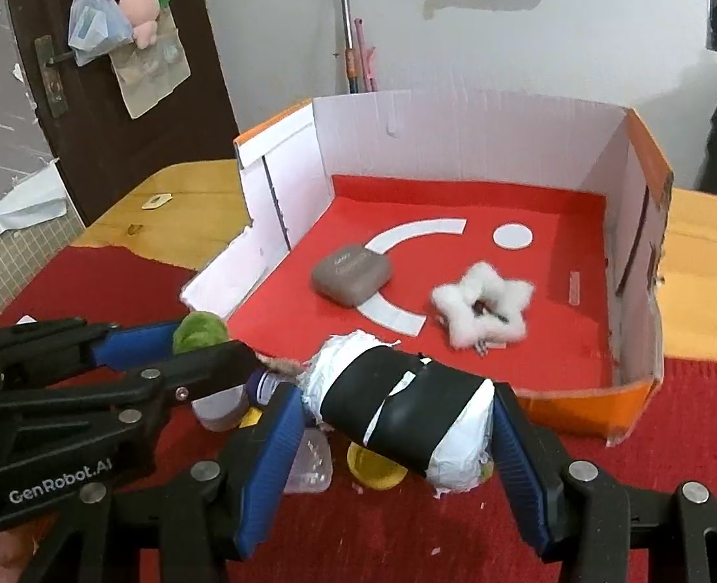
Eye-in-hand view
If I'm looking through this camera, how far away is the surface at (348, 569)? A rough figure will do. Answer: about 15 cm
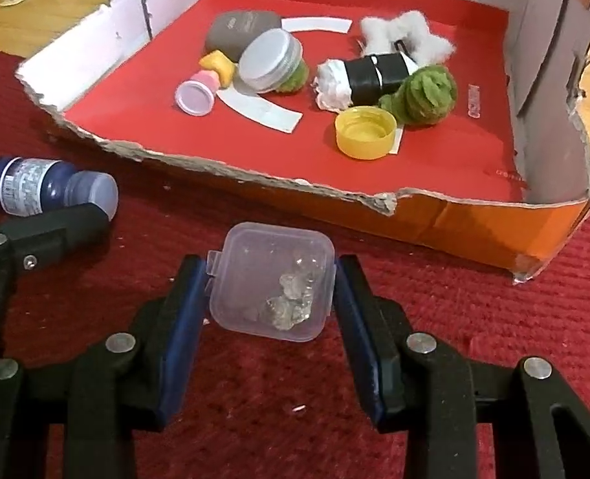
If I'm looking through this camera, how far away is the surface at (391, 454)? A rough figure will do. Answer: about 12 cm
